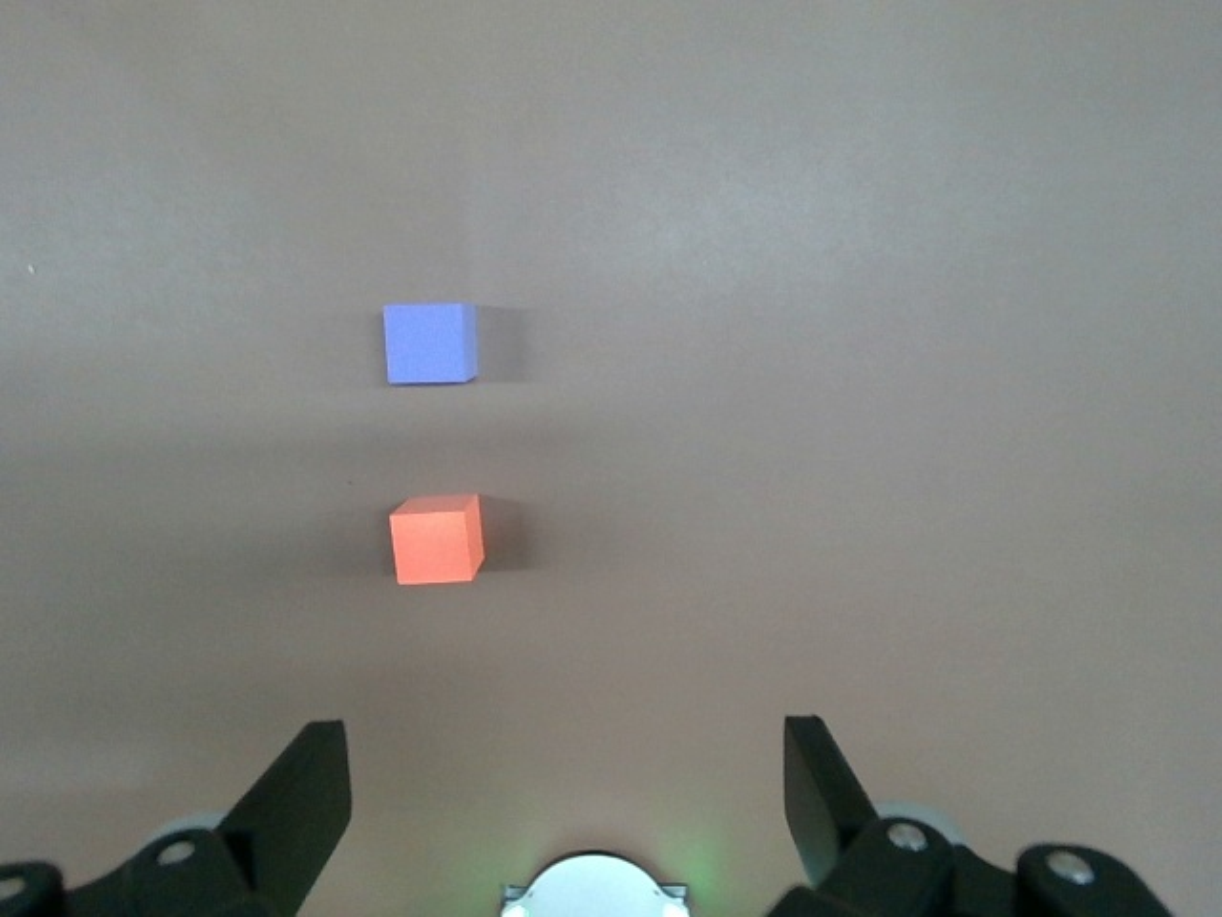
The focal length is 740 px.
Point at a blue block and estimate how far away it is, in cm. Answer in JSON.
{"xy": [430, 335], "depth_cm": 57.4}
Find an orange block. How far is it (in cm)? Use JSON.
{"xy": [434, 530], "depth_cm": 60.2}
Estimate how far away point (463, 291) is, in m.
0.624
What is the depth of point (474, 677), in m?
0.700
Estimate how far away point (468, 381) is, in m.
0.589
